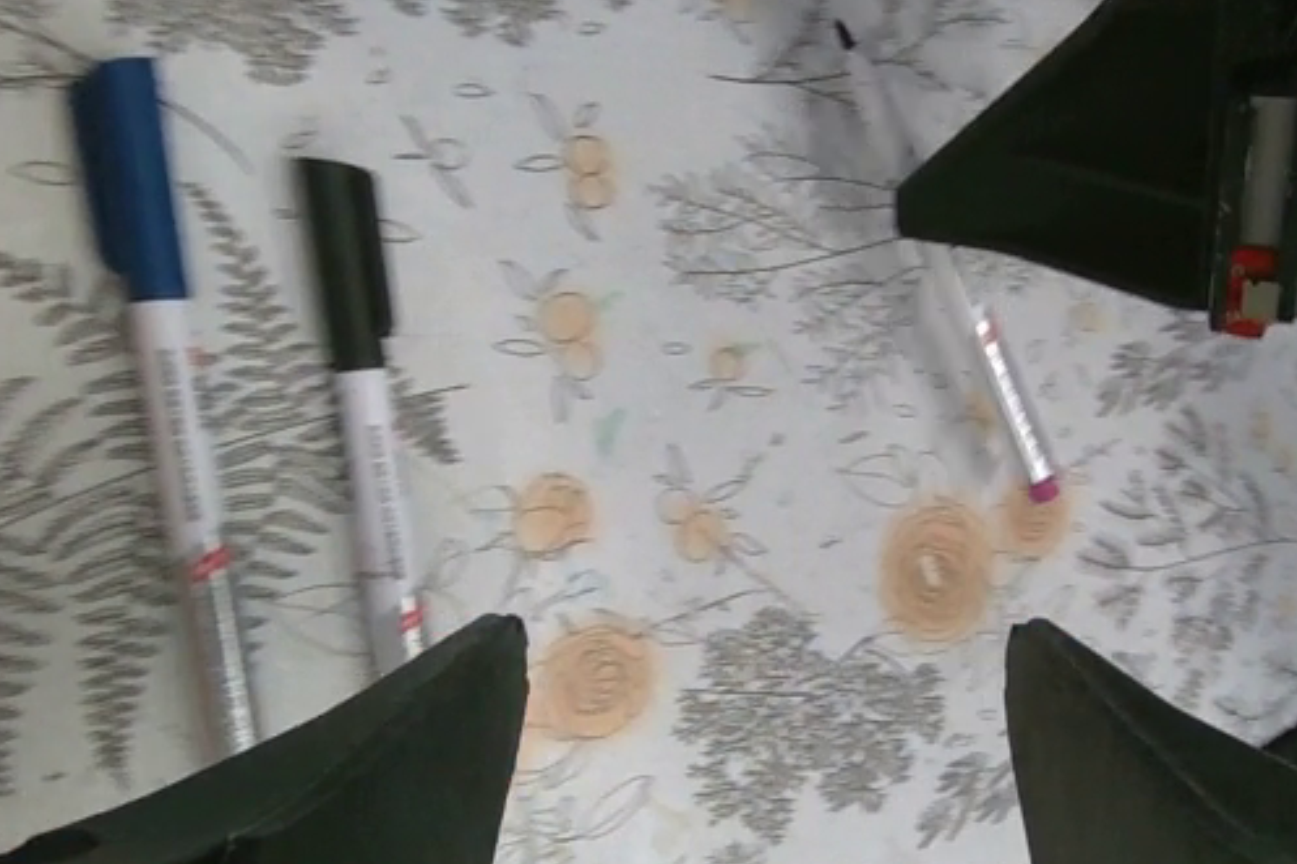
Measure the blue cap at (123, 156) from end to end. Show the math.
Real size ≈ 4.0 cm
Opposite edges: (109, 60), (145, 297)
Size in pixels = √((145 - 109)² + (297 - 60)²) = 240 px
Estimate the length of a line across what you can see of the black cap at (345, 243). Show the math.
Real size ≈ 3.9 cm
Opposite edges: (333, 162), (364, 369)
Size in pixels = √((364 - 333)² + (369 - 162)²) = 209 px
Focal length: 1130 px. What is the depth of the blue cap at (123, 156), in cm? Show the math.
Distance = focal length · real size / size in pixels = 1130 · 4.0 / 240 = 18.8 cm
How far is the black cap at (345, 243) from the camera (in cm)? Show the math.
Distance = focal length · real size / size in pixels = 1130 · 3.9 / 209 = 21.1 cm
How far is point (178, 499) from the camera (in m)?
0.199
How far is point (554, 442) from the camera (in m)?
0.249
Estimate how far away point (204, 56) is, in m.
0.206
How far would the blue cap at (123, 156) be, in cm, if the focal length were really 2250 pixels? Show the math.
Distance = focal length · real size / size in pixels = 2250 · 4.0 / 240 = 37.5 cm
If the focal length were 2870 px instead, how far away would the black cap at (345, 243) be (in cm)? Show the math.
Distance = focal length · real size / size in pixels = 2870 · 3.9 / 209 = 53.6 cm
